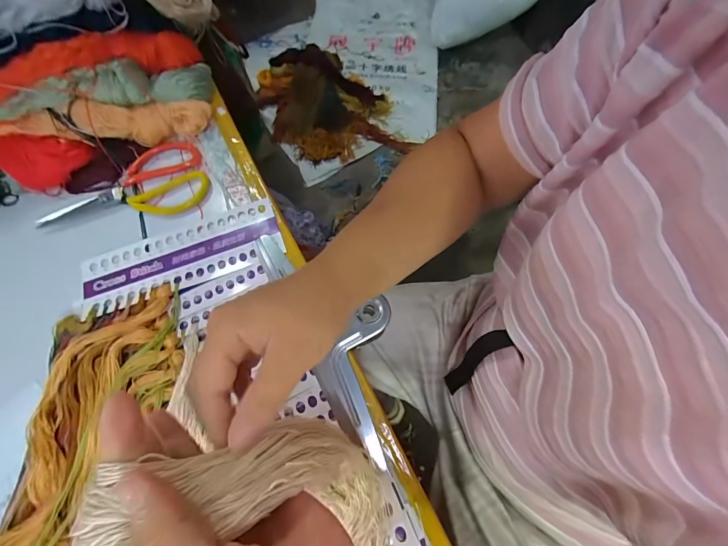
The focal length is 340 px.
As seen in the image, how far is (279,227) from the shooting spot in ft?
1.422

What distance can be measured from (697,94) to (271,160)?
1158 millimetres

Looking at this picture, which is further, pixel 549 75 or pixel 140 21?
pixel 140 21

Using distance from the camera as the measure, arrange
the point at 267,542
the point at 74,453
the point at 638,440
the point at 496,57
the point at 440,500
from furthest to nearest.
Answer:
the point at 496,57 → the point at 440,500 → the point at 74,453 → the point at 638,440 → the point at 267,542

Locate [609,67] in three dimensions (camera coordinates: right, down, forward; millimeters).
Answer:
(148, -124, 202)

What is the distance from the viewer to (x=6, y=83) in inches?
15.64

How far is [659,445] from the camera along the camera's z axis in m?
0.179

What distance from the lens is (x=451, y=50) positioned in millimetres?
1303

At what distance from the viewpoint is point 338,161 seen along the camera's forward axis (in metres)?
1.181

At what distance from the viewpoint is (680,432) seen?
171mm

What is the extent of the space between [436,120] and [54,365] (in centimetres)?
126.8

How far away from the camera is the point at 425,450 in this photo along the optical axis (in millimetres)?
881

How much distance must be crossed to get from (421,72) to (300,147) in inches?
22.69

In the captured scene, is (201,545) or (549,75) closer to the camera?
(201,545)

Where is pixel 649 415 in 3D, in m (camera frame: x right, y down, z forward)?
(0.161, 0.080, 0.189)

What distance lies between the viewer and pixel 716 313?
0.535ft

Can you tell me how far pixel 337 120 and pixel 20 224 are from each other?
3.158 feet

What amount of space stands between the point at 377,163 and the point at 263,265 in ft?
2.895

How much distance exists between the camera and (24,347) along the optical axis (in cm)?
39.1

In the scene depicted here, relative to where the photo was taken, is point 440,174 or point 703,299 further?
point 440,174

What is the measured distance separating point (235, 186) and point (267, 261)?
0.399 ft

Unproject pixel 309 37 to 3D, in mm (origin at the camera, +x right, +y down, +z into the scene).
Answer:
(-223, -955, 1366)

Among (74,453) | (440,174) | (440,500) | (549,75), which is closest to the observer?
(549,75)
